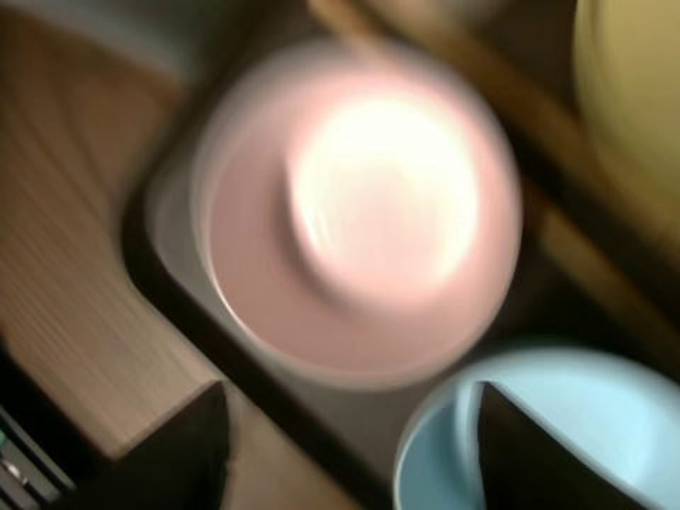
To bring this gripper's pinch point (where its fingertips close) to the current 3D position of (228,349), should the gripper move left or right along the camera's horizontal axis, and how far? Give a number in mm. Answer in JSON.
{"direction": "left", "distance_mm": 60}

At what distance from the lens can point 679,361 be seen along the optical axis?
0.194 m

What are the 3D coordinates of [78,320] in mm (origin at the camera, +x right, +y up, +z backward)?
(-151, -38, -266)

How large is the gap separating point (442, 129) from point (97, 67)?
7.11 inches

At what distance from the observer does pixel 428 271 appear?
0.213 m

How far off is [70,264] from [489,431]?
25.5 cm

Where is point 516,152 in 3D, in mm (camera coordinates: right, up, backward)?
(75, 44, -194)

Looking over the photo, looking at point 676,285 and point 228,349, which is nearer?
point 676,285

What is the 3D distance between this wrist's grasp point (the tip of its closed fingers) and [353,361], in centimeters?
10.4

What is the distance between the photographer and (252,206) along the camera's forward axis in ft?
0.653

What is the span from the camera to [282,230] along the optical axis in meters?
0.218

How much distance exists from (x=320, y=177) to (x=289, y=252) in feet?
0.127

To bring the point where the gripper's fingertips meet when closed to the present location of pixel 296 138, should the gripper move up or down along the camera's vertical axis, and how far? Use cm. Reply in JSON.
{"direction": "up", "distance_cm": 8.4}

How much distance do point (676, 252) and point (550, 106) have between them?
3.16 inches

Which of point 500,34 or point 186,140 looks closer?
point 500,34

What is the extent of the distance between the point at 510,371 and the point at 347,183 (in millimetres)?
113

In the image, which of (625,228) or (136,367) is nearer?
(625,228)

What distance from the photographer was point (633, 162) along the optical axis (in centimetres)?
18.4

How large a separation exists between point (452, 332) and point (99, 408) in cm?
21.4

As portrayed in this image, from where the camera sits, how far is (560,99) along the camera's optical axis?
187mm

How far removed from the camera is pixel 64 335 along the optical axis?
270 mm

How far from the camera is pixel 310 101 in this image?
177 millimetres

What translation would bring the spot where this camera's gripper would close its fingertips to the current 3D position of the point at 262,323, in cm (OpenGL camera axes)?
(-3.4, 0.5, -10.0)

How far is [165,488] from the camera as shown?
0.204 feet

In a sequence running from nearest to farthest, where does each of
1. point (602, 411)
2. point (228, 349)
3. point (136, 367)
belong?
point (602, 411) → point (228, 349) → point (136, 367)

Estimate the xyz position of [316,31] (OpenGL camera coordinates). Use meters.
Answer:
(-0.010, 0.099, -0.203)

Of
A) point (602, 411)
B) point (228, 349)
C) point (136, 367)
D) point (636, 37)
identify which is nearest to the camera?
point (636, 37)
